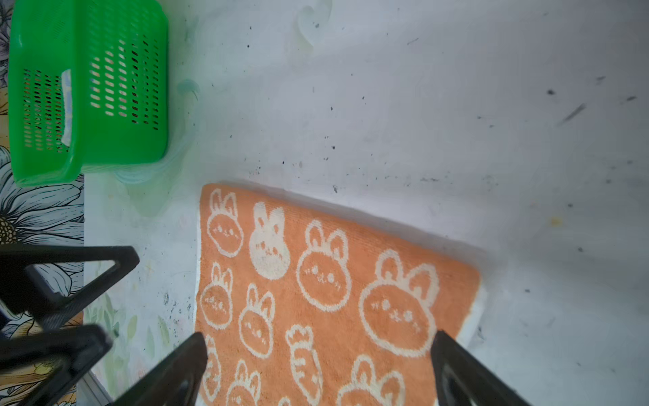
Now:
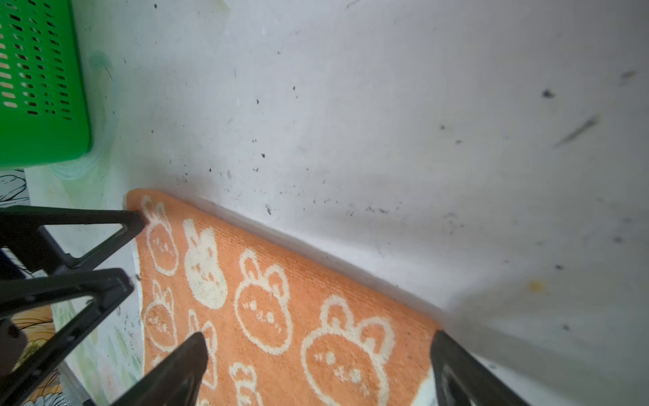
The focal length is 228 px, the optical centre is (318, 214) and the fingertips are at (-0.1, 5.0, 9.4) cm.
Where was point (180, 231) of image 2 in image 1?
[248, 215]
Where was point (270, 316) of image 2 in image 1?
[330, 277]
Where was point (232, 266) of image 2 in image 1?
[297, 238]
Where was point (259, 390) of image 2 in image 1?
[315, 347]
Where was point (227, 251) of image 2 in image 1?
[294, 224]
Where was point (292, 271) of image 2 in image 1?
[353, 233]
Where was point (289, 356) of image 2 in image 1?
[346, 309]
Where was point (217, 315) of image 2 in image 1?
[278, 284]
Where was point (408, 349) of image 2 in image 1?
[450, 293]
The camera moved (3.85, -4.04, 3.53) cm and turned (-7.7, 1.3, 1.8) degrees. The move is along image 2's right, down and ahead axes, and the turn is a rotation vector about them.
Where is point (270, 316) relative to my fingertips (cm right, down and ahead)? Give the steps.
Same point in image 1: (330, 277)
Lens distortion: small
Corrected for the turn = (330, 277) rotated by (7.7, -1.3, -1.8) degrees = (326, 245)
Parallax in y = 245 - 316 = -71 px
Pixels from centre = 245 - 214 = 31 px
Depth = (focal length × move down - pixels from centre × move ahead) / parallax = (228 × (-4.04) - 31 × 3.53) / (-71) = (-921.12 - 109.43) / (-71) = -1030.55 / (-71) = 14.5 cm
Right of the camera ≈ -3.1 cm
Down from the camera ≈ 6.1 cm
From the fingertips = (right, down, depth) - fingertips = (-3.1, 6.1, 14.5) - (-0.1, 5.0, 9.4) = (-3.0, 1.1, 5.1) cm
Between the fingers? no
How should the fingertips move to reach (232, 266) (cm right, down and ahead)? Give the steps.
Same point in image 1: (297, 238)
Lens distortion: small
Corrected for the turn = (297, 238) rotated by (7.7, -1.3, -1.8) degrees = (292, 208)
Parallax in x = 292 - 232 = 60 px
Pixels from centre = 292 - 318 = -26 px
Depth = (focal length × move right - pixels from centre × move ahead) / parallax = (228 × 3.85 - (-26) × 3.53) / 60 = (877.8 - (-91.78)) / 60 = 969.58 / 60 = 16.2 cm
Right of the camera ≈ -6.2 cm
Down from the camera ≈ 3.5 cm
From the fingertips = (right, down, depth) - fingertips = (-6.2, 3.5, 16.2) - (-0.1, 5.0, 9.4) = (-6.1, -1.5, 6.8) cm
Between the fingers? no
